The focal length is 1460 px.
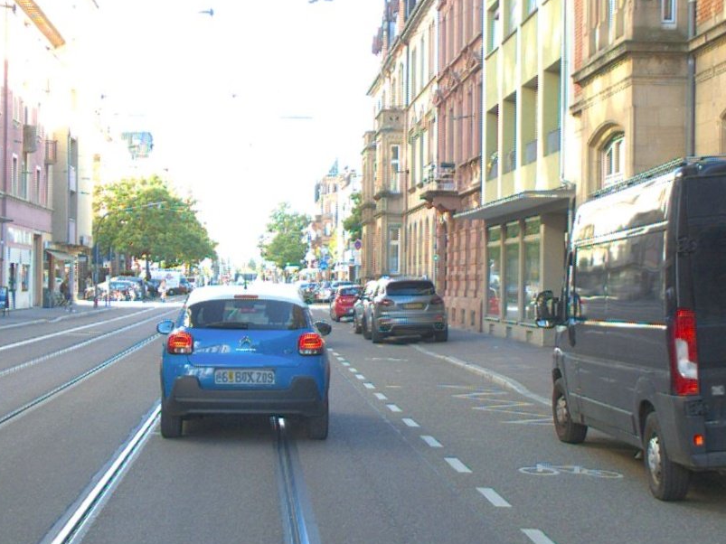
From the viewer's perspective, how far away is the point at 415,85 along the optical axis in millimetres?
65532

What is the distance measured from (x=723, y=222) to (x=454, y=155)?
41.6 meters

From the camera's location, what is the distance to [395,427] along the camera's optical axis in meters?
15.8

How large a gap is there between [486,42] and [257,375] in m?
31.8

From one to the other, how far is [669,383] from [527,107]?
91.5 ft

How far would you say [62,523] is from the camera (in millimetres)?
9278

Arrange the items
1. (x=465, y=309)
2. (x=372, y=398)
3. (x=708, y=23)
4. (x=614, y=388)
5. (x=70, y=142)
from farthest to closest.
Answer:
(x=70, y=142) → (x=465, y=309) → (x=708, y=23) → (x=372, y=398) → (x=614, y=388)

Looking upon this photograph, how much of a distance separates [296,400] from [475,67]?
109 ft

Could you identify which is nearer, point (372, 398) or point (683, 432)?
point (683, 432)

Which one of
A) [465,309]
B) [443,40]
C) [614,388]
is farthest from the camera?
[443,40]

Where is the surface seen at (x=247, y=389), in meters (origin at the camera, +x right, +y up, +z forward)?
(-1.10, -1.06, 13.75)

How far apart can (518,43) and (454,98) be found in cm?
1275

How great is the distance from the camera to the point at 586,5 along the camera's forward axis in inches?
1059

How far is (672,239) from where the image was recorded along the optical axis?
427 inches

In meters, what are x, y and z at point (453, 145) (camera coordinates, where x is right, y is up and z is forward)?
(3.27, 4.38, 53.33)

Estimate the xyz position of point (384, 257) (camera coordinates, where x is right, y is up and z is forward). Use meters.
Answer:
(0.99, 0.61, 68.75)

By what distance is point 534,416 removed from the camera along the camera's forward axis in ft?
59.1

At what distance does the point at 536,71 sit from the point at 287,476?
26.0 meters

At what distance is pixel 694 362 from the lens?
10.6 metres

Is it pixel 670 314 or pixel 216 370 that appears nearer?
pixel 670 314

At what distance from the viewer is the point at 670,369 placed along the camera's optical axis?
10979 millimetres

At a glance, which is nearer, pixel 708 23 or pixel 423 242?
pixel 708 23

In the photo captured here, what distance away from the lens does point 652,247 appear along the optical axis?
1173 cm
